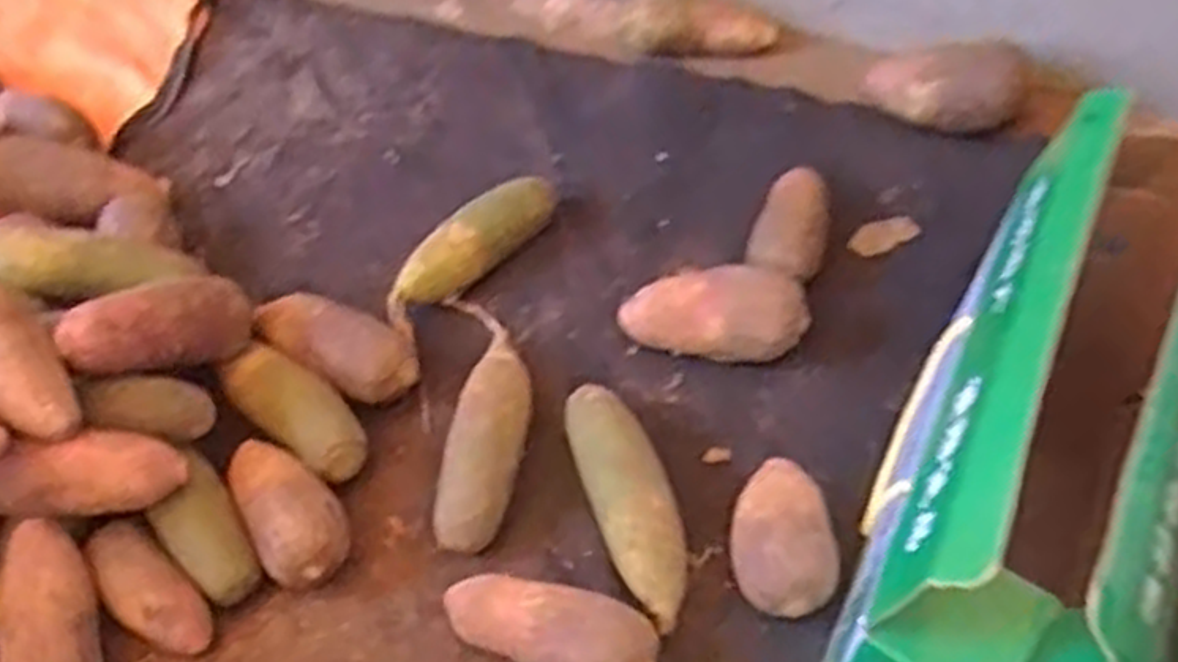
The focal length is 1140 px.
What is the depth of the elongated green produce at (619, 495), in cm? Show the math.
Edges: (583, 385), (675, 627)
Physical size ≈ 20.1 cm
Size in pixels = √((675 - 583)² + (627 - 385)²) = 259 px
Depth = focal length · physical size / size in pixels = 1140 · 20.1 / 259 = 88.5 cm
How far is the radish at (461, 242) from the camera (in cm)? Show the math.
Edges: (387, 312), (547, 181)
Physical size ≈ 18.7 cm
Size in pixels = √((547 - 387)² + (312 - 181)²) = 207 px
Depth = focal length · physical size / size in pixels = 1140 · 18.7 / 207 = 103.0 cm
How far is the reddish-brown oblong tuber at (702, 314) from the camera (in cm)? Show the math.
Edges: (616, 313), (810, 314)
Physical size ≈ 16.4 cm
Size in pixels = √((810 - 616)² + (314 - 313)²) = 194 px
Depth = focal length · physical size / size in pixels = 1140 · 16.4 / 194 = 96.4 cm
